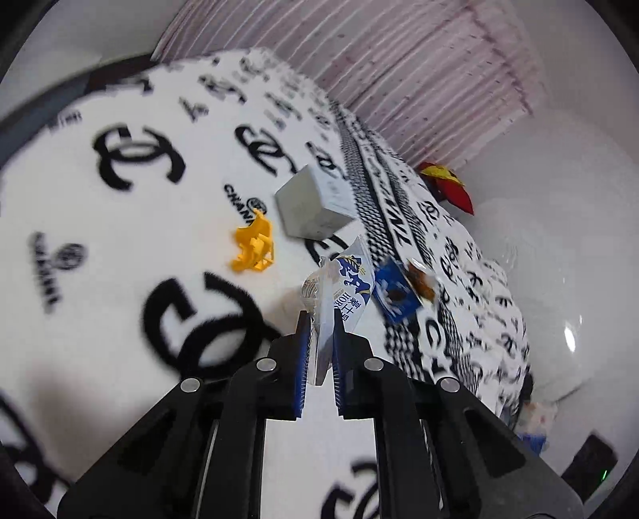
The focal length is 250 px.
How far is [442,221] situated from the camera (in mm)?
1059

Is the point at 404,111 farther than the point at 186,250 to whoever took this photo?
Yes

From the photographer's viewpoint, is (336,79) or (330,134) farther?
(336,79)

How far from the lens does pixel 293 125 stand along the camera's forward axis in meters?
0.497

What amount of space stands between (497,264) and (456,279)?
68.4cm

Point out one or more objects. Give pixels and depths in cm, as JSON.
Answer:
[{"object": "small grey-white box", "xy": [314, 206], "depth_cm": 25.1}, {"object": "crinkled blue-and-white plastic wrapper", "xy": [348, 280], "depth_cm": 16.4}, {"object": "white logo blanket", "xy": [120, 224], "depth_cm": 13.8}, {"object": "blue packet", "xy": [393, 294], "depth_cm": 31.5}]

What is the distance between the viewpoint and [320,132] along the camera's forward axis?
1.993ft

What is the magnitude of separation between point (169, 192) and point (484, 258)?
1519mm

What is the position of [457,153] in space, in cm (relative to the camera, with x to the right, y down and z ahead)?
(143.8, -112.2, 213.0)

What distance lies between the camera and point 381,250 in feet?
1.397

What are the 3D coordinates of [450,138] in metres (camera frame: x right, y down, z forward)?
(1.295, -1.210, 2.003)

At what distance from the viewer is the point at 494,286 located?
93.7 centimetres

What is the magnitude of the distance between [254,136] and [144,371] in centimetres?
34.8

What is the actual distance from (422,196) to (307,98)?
68.4cm

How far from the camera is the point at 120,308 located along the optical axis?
0.373 ft

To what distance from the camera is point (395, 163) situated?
3.925 ft

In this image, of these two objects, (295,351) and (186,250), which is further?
(186,250)

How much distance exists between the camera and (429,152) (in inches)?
84.45
